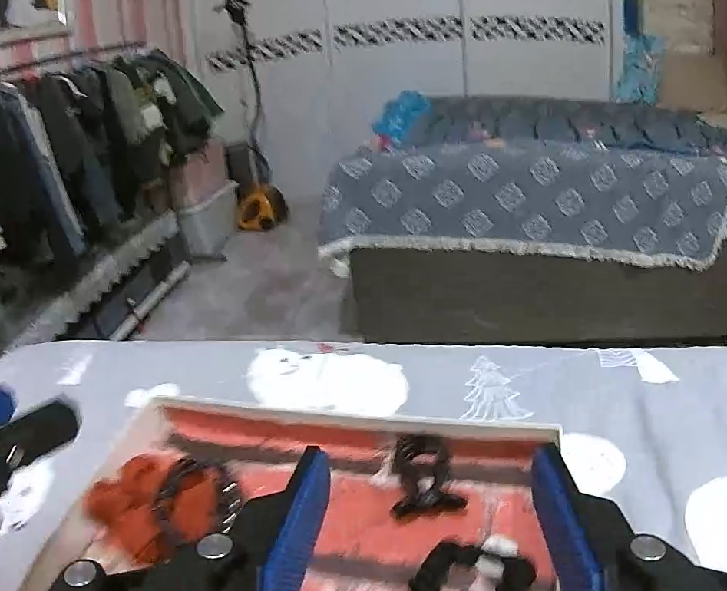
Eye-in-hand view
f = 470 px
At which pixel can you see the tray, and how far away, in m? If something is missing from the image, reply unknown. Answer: (350, 416), 0.33 metres
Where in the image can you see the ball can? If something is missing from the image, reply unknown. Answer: unknown
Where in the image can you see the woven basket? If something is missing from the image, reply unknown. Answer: unknown
